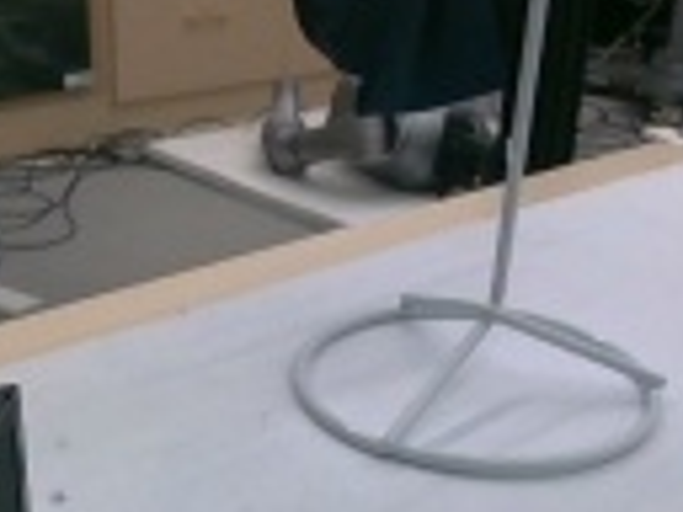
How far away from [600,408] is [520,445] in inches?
1.85

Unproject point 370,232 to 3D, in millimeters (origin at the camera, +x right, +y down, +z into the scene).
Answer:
(16, -12, 658)

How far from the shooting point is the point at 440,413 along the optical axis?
0.417m

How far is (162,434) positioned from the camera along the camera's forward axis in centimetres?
39.1

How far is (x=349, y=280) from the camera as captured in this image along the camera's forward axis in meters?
0.530

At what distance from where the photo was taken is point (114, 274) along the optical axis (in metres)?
2.190

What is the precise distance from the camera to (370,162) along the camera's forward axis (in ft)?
8.507

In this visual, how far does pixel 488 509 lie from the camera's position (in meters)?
0.358

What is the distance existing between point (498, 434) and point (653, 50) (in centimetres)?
351.4

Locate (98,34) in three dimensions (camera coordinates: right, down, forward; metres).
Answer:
(-0.592, -0.529, 2.895)

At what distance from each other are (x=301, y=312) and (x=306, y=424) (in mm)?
96

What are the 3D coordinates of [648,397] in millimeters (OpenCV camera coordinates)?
(114, 53, 428)

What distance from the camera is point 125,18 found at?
290.8cm

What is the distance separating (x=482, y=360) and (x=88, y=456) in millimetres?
164

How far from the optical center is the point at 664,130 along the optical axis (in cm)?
324.2

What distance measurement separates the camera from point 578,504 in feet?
1.192
